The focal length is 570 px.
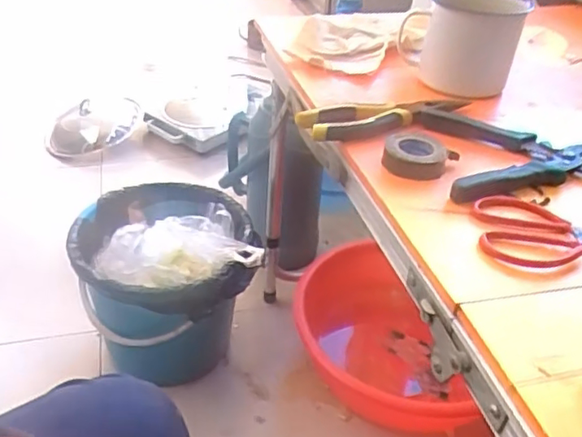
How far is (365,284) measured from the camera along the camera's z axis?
1.08 metres

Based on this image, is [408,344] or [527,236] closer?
[527,236]

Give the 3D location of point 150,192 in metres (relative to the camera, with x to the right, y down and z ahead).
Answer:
(-0.245, -0.045, 0.988)

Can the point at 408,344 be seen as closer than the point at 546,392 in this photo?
No

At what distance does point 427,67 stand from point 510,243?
0.28 m

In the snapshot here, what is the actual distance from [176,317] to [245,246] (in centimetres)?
14.4

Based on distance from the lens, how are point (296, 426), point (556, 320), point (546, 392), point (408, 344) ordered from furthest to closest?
1. point (408, 344)
2. point (296, 426)
3. point (556, 320)
4. point (546, 392)

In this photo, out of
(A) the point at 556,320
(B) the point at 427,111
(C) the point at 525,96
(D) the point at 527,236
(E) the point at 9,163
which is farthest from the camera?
(E) the point at 9,163

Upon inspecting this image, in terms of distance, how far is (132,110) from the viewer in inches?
67.20

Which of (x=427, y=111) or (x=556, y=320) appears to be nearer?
(x=556, y=320)

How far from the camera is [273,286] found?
110.8 cm

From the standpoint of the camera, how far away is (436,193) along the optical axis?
0.48 meters

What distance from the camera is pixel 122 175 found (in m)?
1.58

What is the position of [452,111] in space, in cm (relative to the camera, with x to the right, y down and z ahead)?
(15.9, -10.7, 57.8)

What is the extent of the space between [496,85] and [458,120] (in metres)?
0.14

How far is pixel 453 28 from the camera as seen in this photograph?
1.922ft

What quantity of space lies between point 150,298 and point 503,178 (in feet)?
1.73

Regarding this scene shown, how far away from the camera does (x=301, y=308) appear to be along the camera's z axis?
900 millimetres

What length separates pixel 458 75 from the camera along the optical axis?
648 millimetres

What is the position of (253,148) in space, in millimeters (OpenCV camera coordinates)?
(-69, -127, 1036)

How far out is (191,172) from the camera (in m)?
1.57

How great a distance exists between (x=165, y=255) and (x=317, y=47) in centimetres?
38.9

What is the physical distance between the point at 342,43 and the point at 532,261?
40.1 centimetres
